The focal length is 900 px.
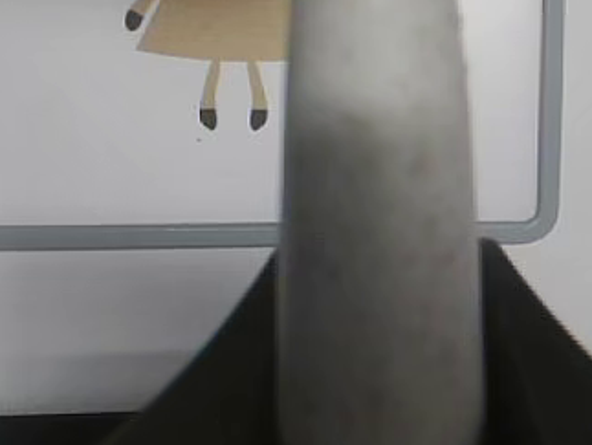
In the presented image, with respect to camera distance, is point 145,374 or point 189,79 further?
point 145,374

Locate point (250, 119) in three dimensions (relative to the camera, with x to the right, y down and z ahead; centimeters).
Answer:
(-1.5, -3.4, 29.6)

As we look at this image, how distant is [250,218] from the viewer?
0.30 m

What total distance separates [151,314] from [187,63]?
0.280 feet

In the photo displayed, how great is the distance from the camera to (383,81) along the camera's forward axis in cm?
8.4

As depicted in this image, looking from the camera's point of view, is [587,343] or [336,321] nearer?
[336,321]

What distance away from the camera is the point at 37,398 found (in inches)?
12.54

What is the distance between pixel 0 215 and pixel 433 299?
0.24 m

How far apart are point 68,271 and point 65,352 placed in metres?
0.03

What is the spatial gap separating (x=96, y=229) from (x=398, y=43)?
0.23 metres

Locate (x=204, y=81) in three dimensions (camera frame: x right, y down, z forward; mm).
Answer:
(-30, -46, 294)

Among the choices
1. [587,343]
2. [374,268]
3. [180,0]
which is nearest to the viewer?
[374,268]

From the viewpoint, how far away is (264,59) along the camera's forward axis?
0.29 m

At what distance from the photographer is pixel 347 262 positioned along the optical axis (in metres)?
0.09

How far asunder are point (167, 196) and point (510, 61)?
122 mm

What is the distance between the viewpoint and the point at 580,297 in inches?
12.30

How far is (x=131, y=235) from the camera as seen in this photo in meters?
0.30

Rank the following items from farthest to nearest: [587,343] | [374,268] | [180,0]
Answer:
[587,343] > [180,0] > [374,268]

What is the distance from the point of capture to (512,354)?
3.47 inches

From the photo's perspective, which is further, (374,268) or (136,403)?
(136,403)

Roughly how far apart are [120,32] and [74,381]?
117 millimetres

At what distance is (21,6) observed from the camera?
0.953 feet

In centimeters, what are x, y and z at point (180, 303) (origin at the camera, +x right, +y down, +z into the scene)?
(-3.8, 2.7, 31.3)
